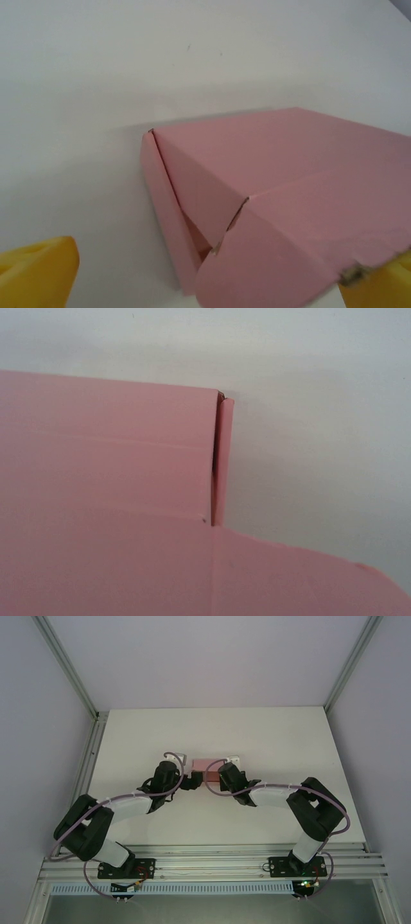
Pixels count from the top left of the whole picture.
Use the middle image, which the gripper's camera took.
Q: From the camera, how far is the spot at (x=371, y=338) (cm)?
A: roughly 19.1 cm
Q: How far away does the spot at (x=192, y=414) sit from the point where this was shot (cm)?
A: roughly 16.6 cm
Q: Looking at this photo, what's the depth of the spot at (x=209, y=376) (cm)?
A: roughly 17.9 cm
Q: Measure how far the spot at (x=298, y=332) and the spot at (x=303, y=395) are from each other. In cm, please.
A: roughly 6.0 cm
Q: The spot at (x=318, y=388) and the spot at (x=371, y=338): distance (cm)?
A: roughly 6.7 cm
Q: Tell me the distance from the viewpoint to the spot at (x=318, y=388). In cm, please.
A: roughly 17.4 cm
Q: I wonder if the spot at (x=258, y=512) is further away from the camera than the spot at (x=298, y=332). (yes/no)
A: no
